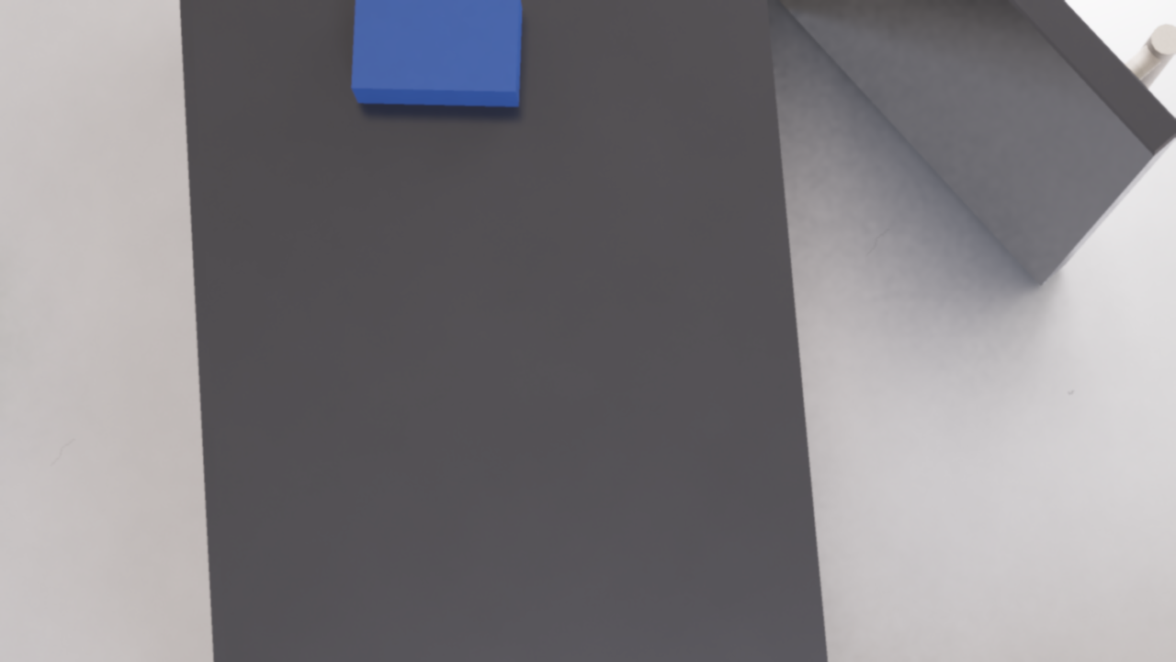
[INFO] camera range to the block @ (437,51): 31.2 inches
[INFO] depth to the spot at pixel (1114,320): 40.6 inches
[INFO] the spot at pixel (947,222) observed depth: 41.0 inches
